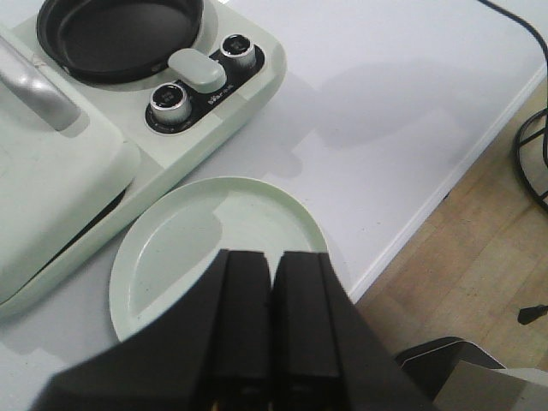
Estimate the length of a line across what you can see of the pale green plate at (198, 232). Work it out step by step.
True size ~ 17.4 cm
Edge pixels: (110, 280), (300, 202)
Apparent size = sqrt((300 - 110)**2 + (280 - 202)**2) = 205 px
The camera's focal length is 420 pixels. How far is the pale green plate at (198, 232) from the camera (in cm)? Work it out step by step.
Depth = focal length * true size / apparent size = 420 * 17.4 / 205 = 35.6 cm
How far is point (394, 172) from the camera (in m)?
0.414
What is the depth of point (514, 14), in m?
0.515
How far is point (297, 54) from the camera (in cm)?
49.5
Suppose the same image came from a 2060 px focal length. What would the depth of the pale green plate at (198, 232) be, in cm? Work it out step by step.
Depth = focal length * true size / apparent size = 2060 * 17.4 / 205 = 174.8 cm
